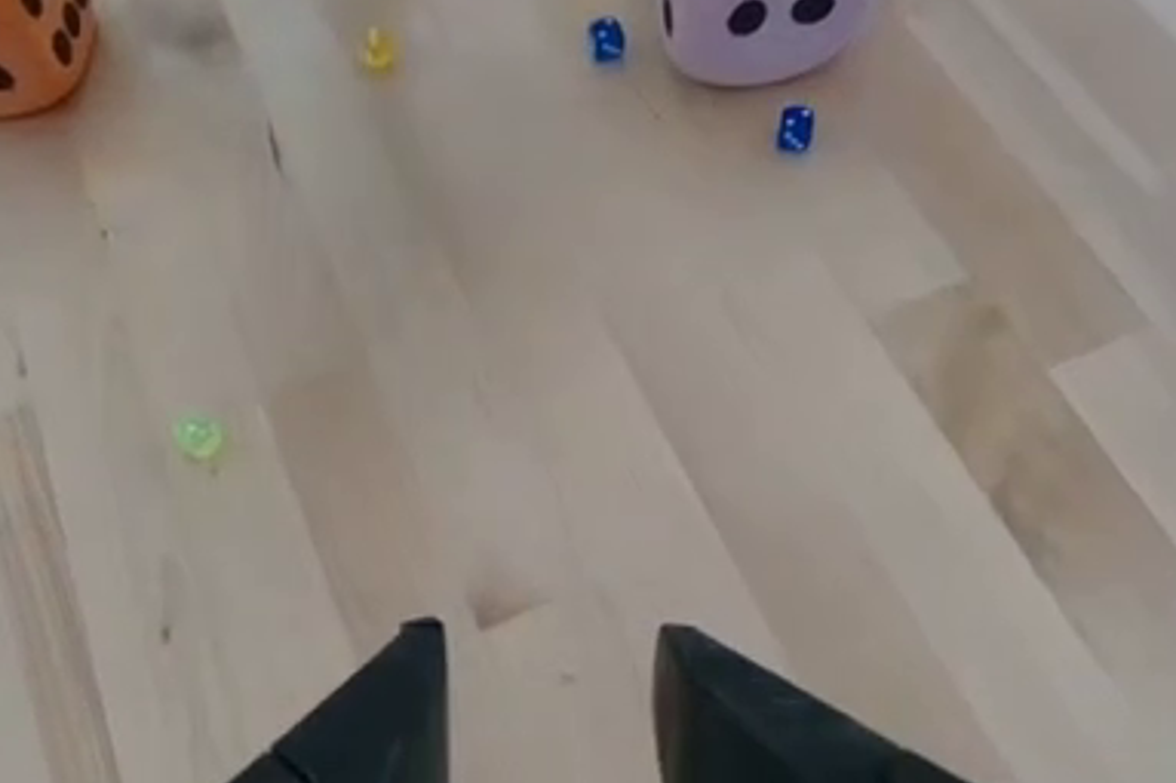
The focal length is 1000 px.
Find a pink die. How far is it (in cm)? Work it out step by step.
Location: (763, 10)
Edge pixels: (661, 18), (864, 18)
Apparent size = 864 − 661 = 203 px
Physical size ≈ 8.4 cm
Distance = focal length × physical size / apparent size = 1000 × 8.4 / 203 = 41.4 cm
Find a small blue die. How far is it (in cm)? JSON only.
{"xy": [796, 118], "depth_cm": 42.2}
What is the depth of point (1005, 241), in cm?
39.8
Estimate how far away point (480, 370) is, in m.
0.406
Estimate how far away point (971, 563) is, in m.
0.350
